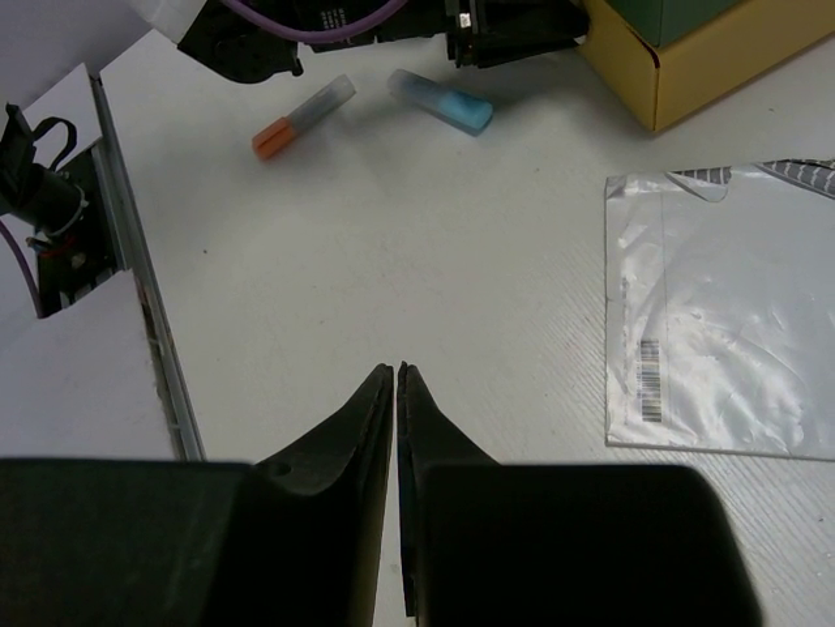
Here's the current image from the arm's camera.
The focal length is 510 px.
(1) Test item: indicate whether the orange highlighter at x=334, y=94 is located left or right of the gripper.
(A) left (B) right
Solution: (A)
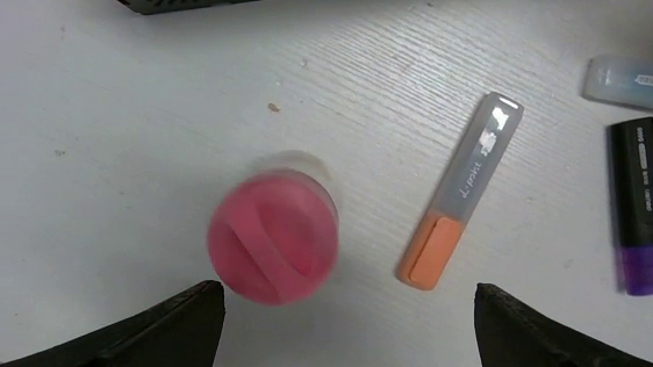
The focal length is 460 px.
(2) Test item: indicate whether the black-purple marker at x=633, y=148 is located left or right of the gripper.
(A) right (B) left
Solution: (A)
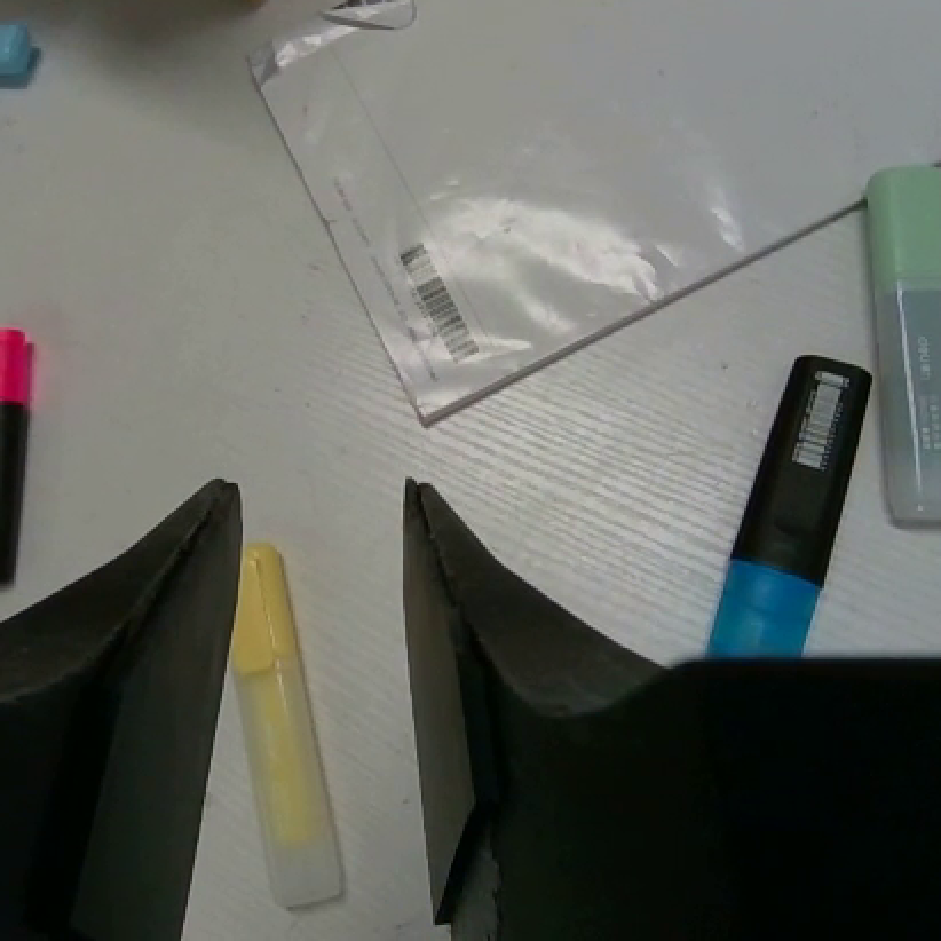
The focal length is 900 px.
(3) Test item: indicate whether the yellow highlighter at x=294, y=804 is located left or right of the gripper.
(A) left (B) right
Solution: (A)
